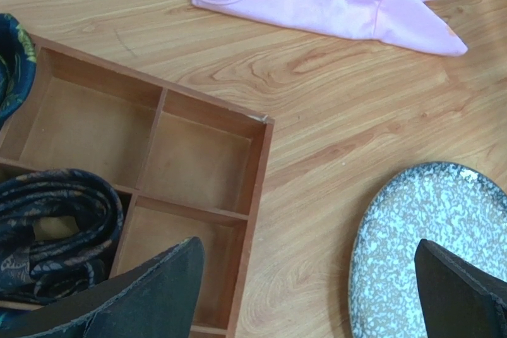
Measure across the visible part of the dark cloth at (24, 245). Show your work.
Real span ≈ 7.7 cm
Edges: (19, 299), (33, 173)
Apparent span = √((33 - 19)² + (299 - 173)²) = 127 px
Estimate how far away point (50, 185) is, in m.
0.250
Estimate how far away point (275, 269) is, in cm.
36.7
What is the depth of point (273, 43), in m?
0.410
